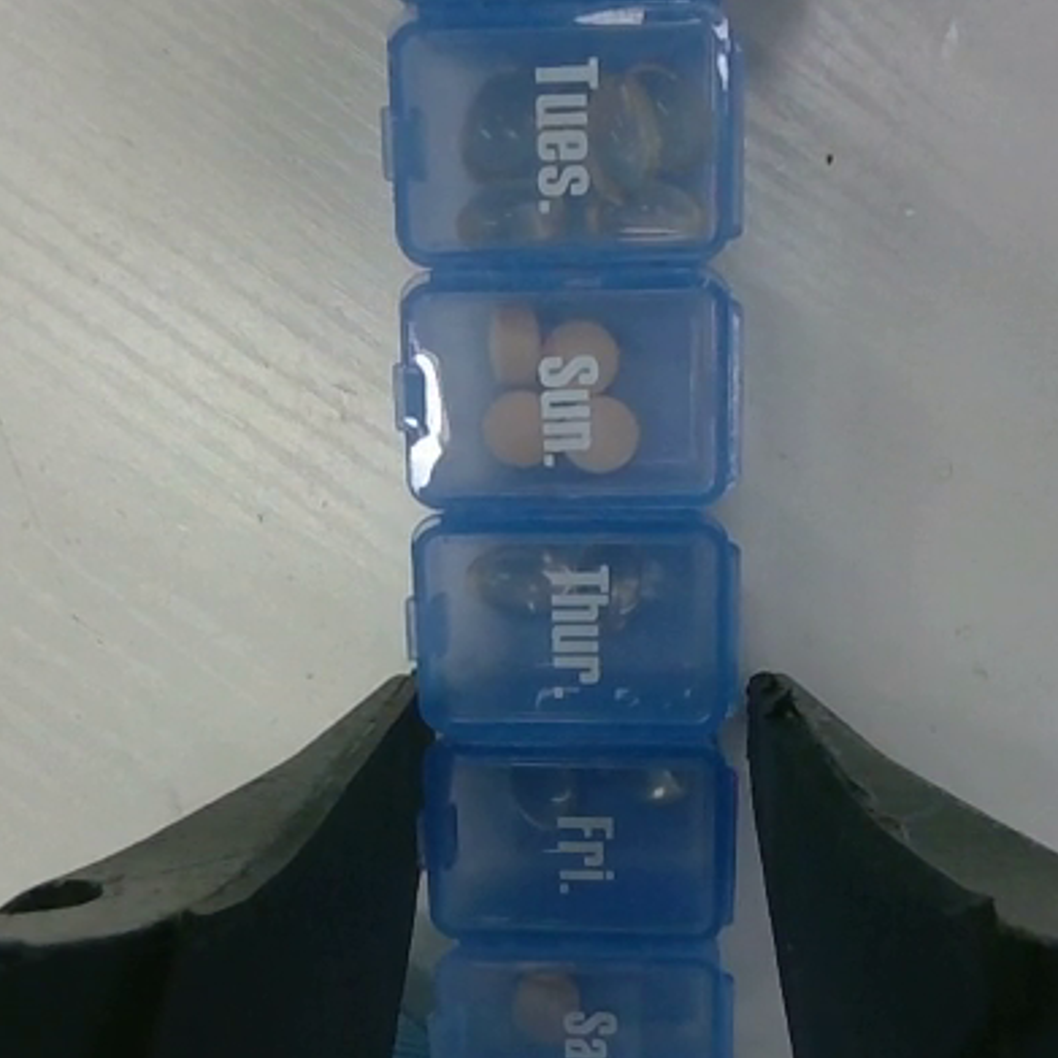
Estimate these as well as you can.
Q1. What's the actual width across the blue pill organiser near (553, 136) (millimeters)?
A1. I'd say 28 millimeters.

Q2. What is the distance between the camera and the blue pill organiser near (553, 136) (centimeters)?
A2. About 12.1 centimeters from the camera.

